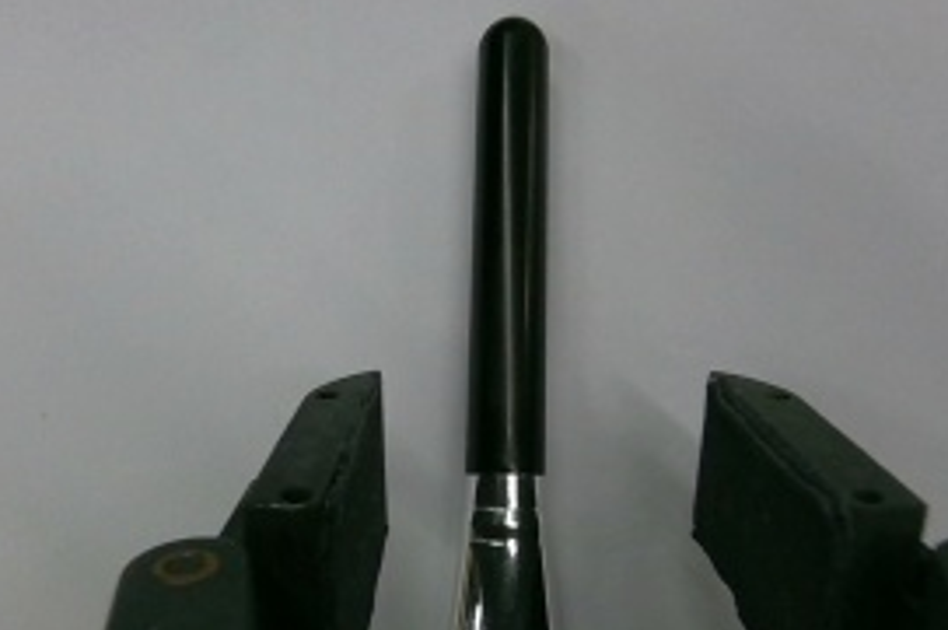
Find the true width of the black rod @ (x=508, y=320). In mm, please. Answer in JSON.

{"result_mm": 11}

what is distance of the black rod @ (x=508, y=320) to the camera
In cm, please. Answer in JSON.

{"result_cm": 11.3}

